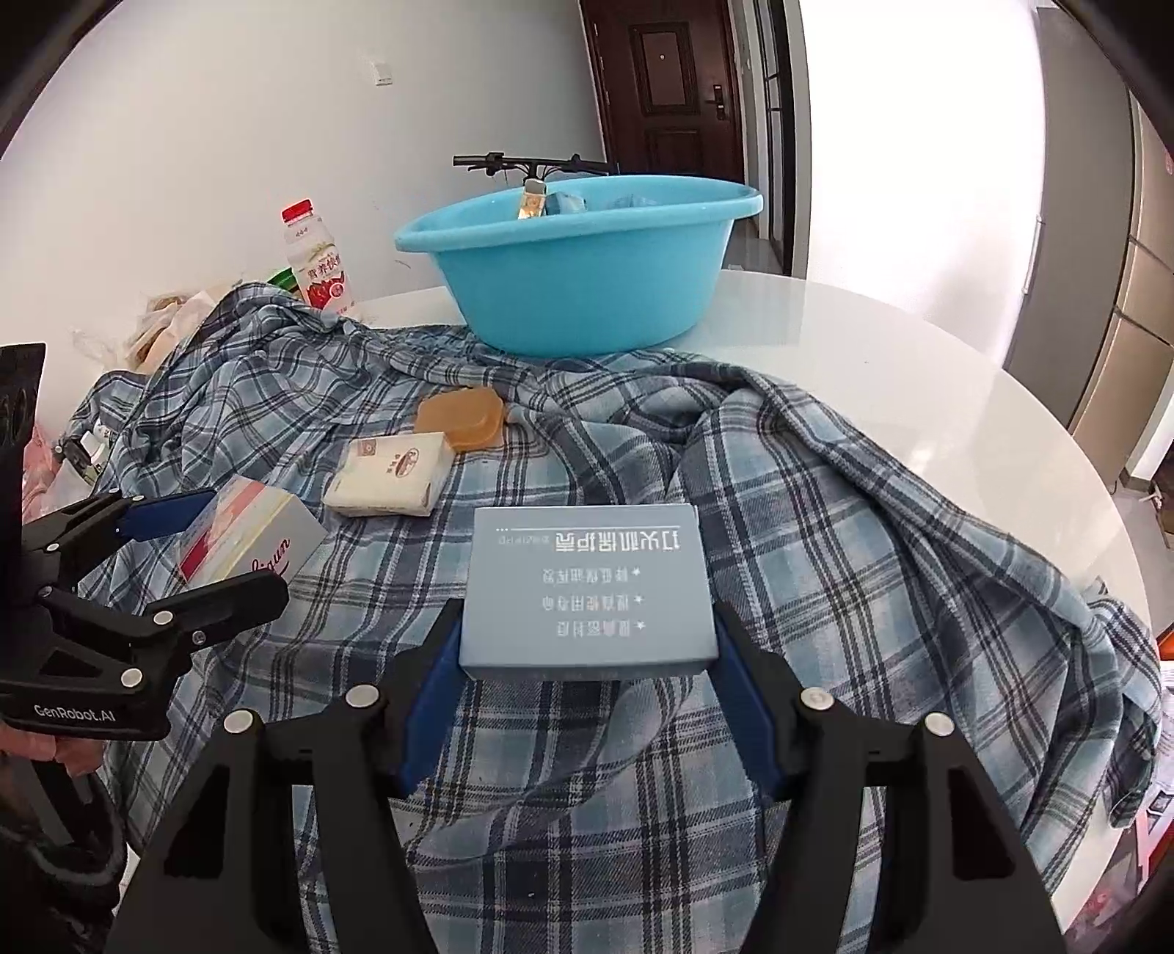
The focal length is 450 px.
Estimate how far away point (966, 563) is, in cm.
14.6
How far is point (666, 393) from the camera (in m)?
0.239
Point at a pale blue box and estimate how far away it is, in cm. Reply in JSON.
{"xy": [588, 588], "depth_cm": 10.9}
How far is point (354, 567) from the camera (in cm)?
23.3
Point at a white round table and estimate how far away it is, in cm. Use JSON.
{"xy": [918, 382], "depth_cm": 28.5}
